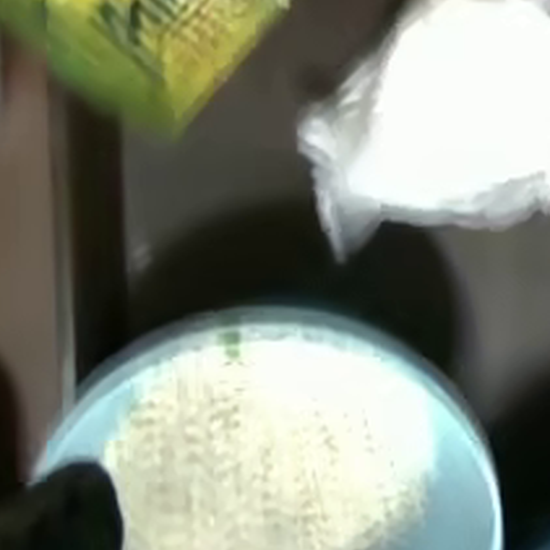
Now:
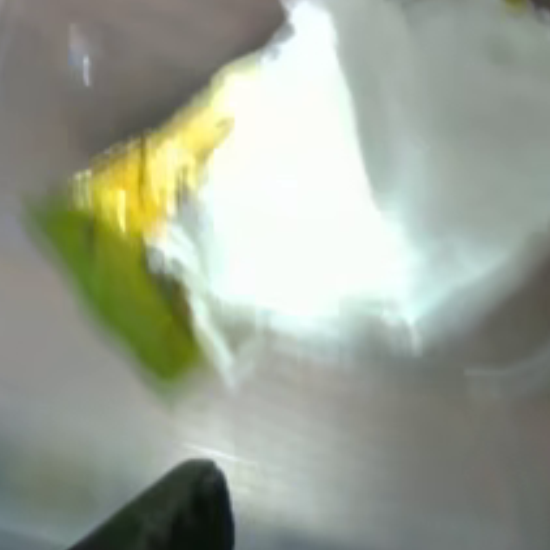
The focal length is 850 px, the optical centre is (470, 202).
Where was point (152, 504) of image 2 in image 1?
on the gripper
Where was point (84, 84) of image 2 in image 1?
out of view
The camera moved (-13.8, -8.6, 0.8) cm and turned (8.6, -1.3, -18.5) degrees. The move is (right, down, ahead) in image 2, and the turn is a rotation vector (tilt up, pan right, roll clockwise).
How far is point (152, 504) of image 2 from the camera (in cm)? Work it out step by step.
Same point in image 1: it moves with the camera, so can't triangulate
Estimated depth: about 7.9 cm
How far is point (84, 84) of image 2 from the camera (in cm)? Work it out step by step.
Same point in image 1: out of view, so can't triangulate
Estimated depth: about 21.0 cm
